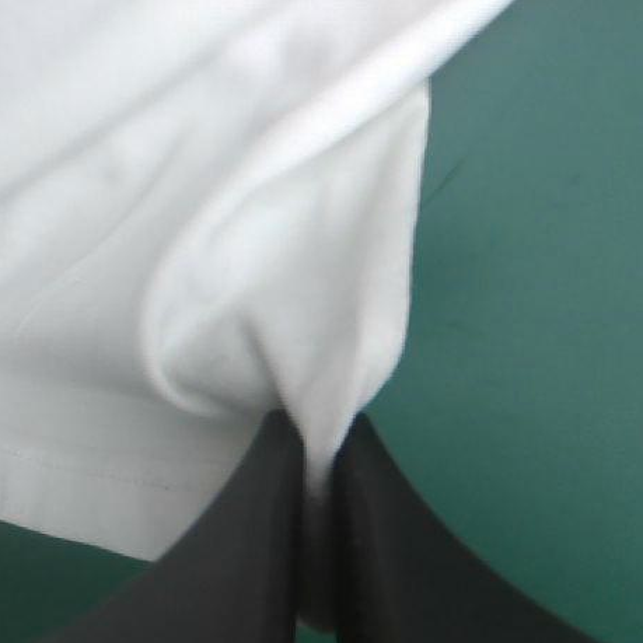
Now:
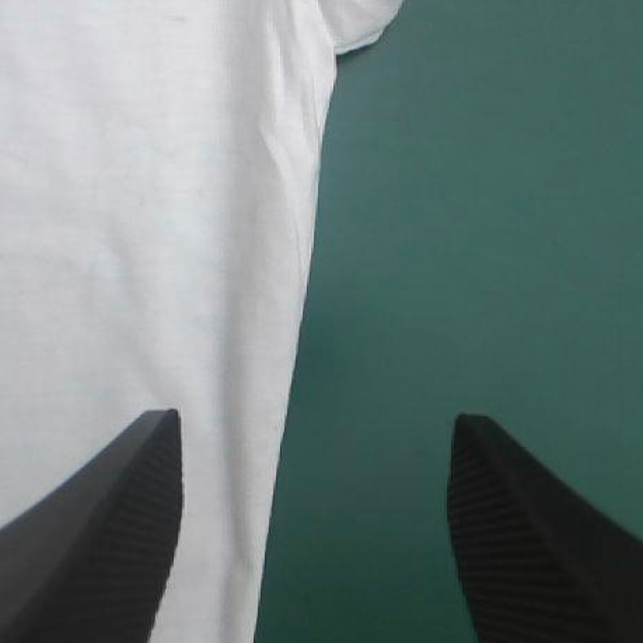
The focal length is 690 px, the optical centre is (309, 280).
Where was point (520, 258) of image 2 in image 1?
out of view
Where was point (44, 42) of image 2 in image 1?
out of view
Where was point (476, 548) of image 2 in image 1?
on the gripper
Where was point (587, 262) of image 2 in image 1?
out of view
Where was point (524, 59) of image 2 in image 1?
out of view
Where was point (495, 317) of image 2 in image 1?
out of view
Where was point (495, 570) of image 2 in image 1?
on the gripper
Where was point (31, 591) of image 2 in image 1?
on the gripper
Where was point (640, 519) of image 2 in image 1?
out of view
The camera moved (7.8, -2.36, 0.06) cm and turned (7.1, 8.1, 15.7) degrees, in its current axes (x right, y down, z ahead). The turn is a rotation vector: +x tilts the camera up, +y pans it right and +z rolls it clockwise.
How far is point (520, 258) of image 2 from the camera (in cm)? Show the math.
In image 1: out of view, so can't triangulate
Depth: about 24.0 cm
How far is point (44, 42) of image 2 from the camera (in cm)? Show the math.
In image 1: out of view, so can't triangulate
Depth: about 21.1 cm
